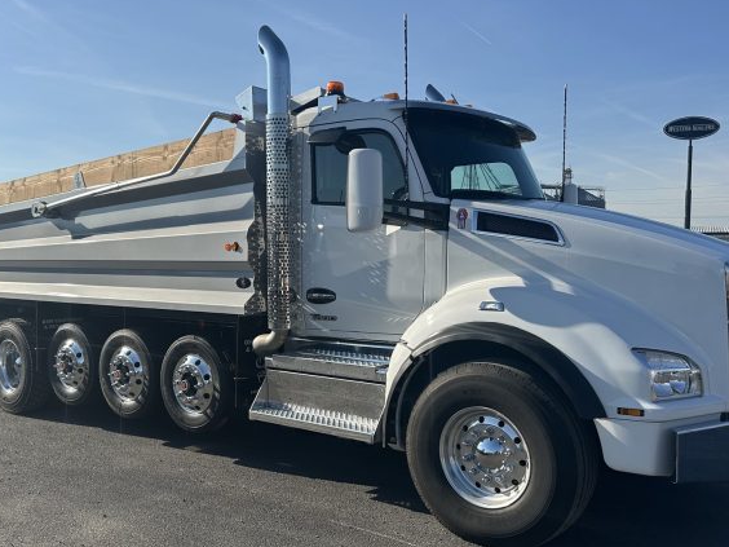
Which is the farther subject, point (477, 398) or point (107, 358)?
point (107, 358)

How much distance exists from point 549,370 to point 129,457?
154 inches

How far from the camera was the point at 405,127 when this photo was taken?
532cm

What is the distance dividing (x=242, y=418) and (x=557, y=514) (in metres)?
3.73

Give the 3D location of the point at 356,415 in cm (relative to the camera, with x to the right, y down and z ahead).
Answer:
(-6, 98, 523)

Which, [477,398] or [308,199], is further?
[308,199]

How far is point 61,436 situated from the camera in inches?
285

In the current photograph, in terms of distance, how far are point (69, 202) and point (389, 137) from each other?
3.87 metres

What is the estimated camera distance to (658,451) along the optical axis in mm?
4059

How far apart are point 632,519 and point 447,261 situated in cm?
206

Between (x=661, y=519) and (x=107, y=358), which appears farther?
(x=107, y=358)

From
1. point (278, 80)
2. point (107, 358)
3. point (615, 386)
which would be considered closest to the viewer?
point (615, 386)

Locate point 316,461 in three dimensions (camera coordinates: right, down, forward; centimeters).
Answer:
(-41, 158, 638)

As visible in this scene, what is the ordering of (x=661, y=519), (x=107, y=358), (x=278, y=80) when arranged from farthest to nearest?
(x=107, y=358)
(x=278, y=80)
(x=661, y=519)

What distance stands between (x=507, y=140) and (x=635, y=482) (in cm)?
278

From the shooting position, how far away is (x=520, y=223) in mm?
4879

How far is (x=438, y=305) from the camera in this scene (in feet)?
16.2

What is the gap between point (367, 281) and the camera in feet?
18.1

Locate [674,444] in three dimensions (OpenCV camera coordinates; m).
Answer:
(1.62, 0.90, 4.04)

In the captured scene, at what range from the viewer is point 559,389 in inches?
170

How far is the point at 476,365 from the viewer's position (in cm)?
452

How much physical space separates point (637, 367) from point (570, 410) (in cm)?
44

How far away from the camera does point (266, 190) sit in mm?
5915
